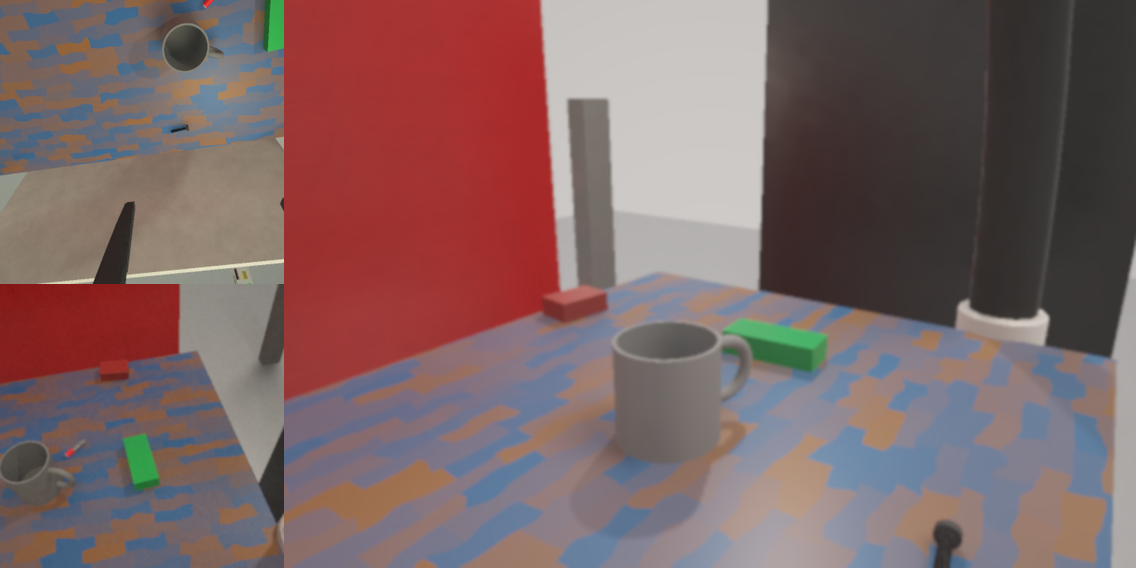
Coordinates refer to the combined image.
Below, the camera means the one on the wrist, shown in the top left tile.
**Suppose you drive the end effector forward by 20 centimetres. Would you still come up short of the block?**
Yes.

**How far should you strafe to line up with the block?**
Right by 17.7 centimetres.

